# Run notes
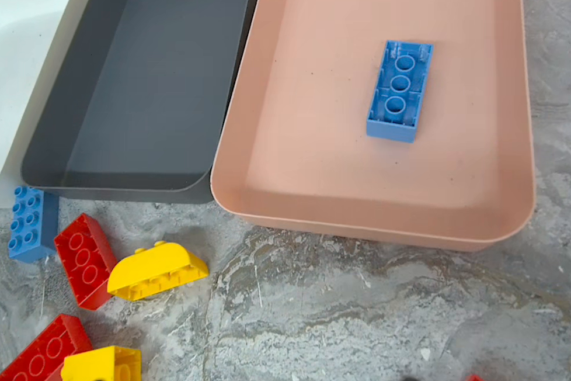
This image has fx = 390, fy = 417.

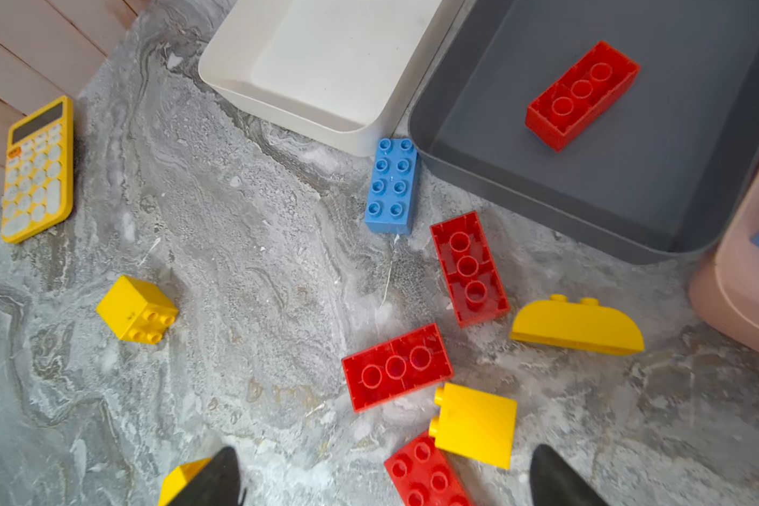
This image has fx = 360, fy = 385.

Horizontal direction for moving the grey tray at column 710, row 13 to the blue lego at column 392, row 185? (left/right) Left.
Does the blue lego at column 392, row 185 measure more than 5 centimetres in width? No.
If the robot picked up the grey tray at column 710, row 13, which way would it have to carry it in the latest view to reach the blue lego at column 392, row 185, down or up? Down.
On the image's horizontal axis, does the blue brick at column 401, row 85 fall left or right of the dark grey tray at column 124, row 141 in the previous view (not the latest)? Right.
